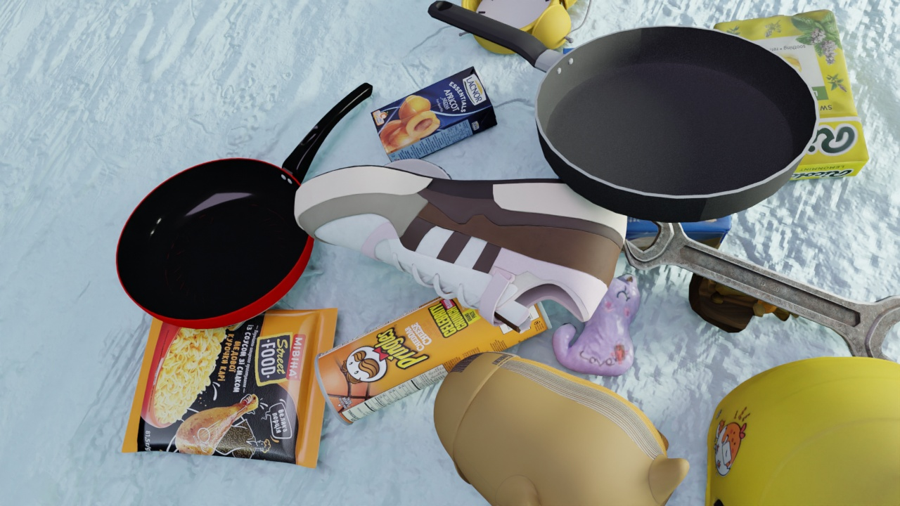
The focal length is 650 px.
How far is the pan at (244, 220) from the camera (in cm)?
72.4
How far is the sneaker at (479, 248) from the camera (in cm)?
55.8
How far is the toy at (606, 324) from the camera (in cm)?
61.0
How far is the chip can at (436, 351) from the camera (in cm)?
61.9
